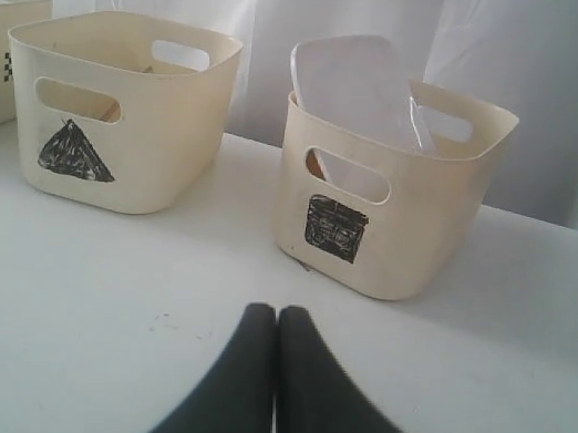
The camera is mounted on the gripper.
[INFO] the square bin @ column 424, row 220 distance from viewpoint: 42.9 centimetres
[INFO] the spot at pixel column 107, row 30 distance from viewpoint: 63.3 centimetres
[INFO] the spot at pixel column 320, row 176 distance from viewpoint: 46.2 centimetres
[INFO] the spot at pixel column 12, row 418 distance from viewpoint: 31.7 centimetres
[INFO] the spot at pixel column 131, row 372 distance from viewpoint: 36.1 centimetres
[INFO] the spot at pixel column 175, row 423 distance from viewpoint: 7.5 centimetres
